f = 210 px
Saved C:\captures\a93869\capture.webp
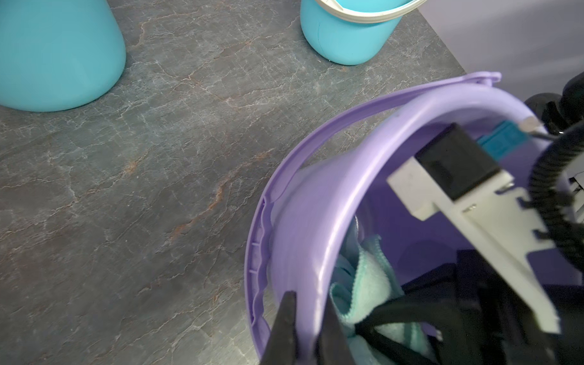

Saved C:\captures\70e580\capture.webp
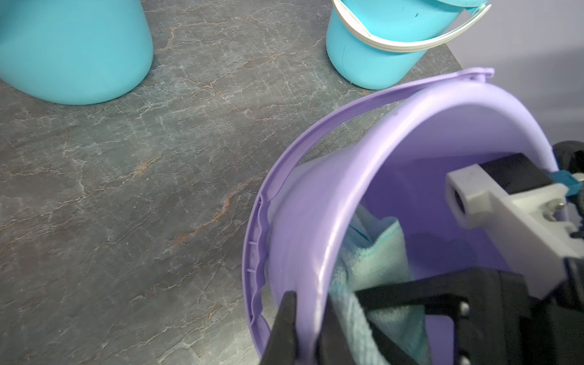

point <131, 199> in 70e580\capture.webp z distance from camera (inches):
10.5
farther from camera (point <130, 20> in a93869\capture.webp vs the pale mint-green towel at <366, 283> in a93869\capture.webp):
point <130, 20> in a93869\capture.webp
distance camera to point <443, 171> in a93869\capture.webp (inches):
3.8
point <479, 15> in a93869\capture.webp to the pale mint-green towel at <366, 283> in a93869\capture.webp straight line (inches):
25.8
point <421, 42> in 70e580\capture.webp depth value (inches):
11.3
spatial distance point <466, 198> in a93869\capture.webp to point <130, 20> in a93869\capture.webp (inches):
19.5
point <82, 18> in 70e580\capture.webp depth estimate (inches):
8.1
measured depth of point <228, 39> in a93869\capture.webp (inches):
15.0
